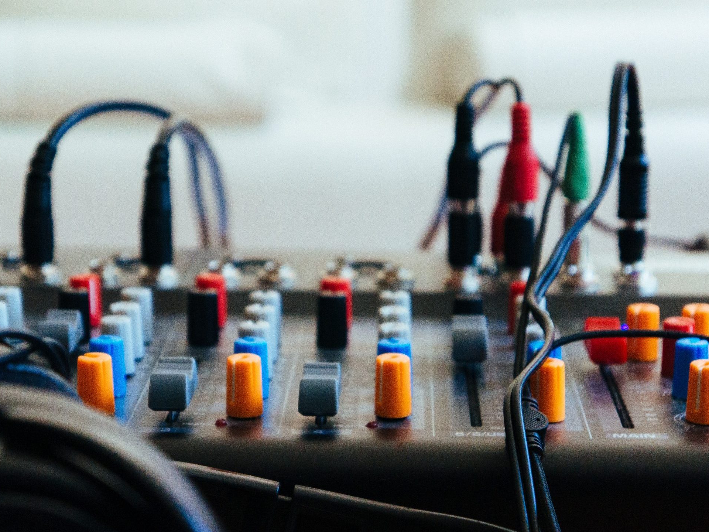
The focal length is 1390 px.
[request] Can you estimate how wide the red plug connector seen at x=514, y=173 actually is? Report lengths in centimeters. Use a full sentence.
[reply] The red plug connector seen at x=514, y=173 has a width of 1 centimeter.
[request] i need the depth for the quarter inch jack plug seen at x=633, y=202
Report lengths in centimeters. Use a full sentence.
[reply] The z-distance from the camera to the quarter inch jack plug seen at x=633, y=202 is 38 centimeters.
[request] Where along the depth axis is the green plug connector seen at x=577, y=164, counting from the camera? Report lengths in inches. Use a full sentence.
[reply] The estimated depth of the green plug connector seen at x=577, y=164 from the camera is 15 inches.
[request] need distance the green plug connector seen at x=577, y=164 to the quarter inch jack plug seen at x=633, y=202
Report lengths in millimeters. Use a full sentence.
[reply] Going straight from the green plug connector seen at x=577, y=164 to the quarter inch jack plug seen at x=633, y=202 covers 19 millimeters.
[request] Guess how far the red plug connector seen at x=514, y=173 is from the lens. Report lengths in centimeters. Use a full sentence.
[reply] From the viewpoint of this photo, the red plug connector seen at x=514, y=173 is 39 centimeters away.
